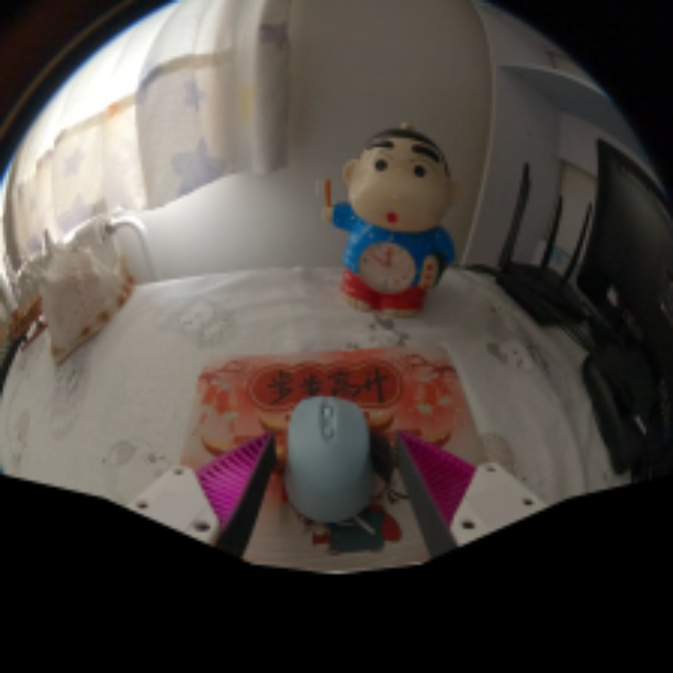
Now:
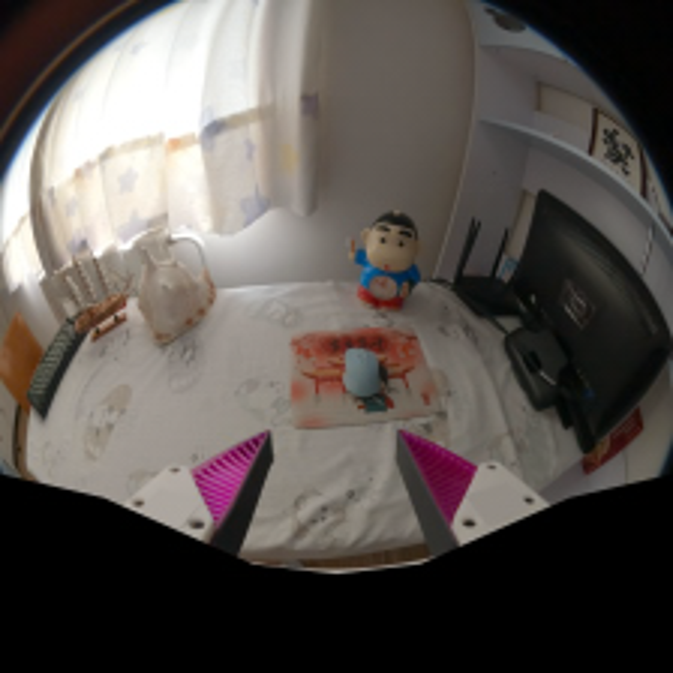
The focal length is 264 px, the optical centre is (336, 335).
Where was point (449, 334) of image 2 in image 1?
[506, 360]
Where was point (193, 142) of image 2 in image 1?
[132, 102]
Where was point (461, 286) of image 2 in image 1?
[510, 277]
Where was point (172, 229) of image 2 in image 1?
[110, 212]
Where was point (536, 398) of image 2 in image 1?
[620, 456]
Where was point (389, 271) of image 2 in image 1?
[397, 231]
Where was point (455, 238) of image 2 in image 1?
[488, 216]
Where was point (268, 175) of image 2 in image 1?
[222, 129]
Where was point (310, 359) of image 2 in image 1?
[227, 415]
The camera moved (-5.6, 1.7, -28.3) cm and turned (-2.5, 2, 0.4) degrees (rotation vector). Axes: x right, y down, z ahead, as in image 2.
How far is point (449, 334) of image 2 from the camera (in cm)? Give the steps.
Match in image 1: (506, 360)
Lens distortion: too large to triangulate
Depth by eye ≈ 56.6 cm
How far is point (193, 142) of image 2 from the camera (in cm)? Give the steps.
Match in image 1: (132, 102)
Lens distortion: too large to triangulate
Depth by eye ≈ 44.0 cm
